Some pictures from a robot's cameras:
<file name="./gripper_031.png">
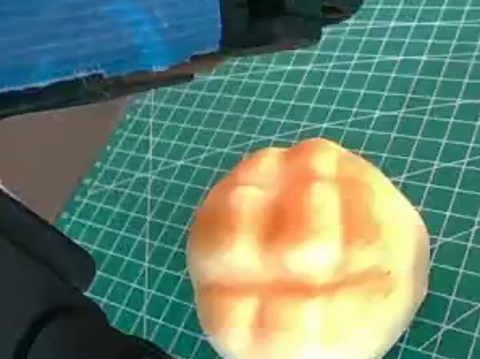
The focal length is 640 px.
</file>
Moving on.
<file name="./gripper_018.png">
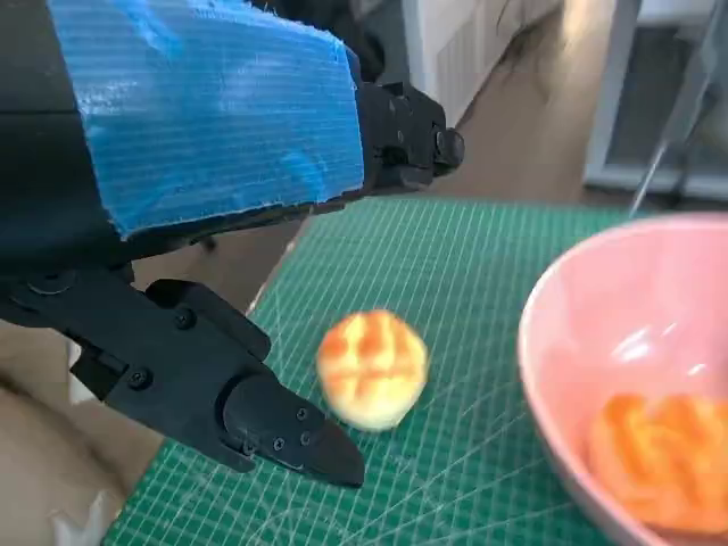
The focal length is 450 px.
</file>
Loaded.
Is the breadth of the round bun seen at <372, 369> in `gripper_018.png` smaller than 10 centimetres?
Yes.

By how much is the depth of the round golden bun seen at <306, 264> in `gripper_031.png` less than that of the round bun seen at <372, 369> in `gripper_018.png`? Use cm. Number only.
10.5

